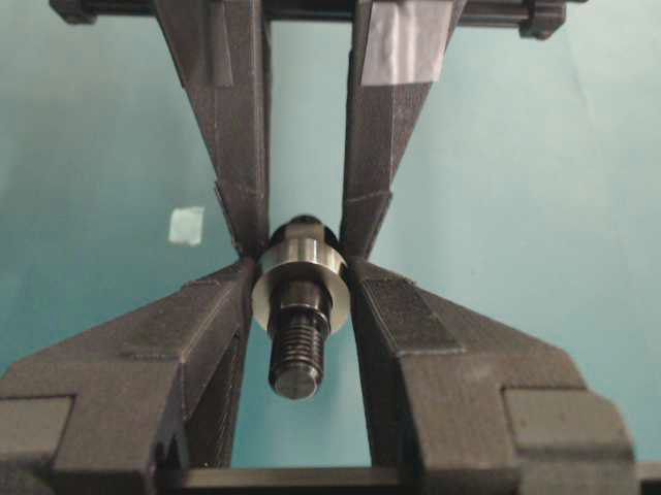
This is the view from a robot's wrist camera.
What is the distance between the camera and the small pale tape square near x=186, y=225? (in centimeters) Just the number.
20.5
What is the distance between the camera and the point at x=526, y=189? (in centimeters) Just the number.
23.9
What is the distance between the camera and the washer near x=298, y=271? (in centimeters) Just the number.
15.1
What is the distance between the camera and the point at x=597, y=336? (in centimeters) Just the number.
21.4
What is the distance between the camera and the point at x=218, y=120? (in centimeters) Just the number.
12.8
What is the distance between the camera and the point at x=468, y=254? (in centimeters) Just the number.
22.0
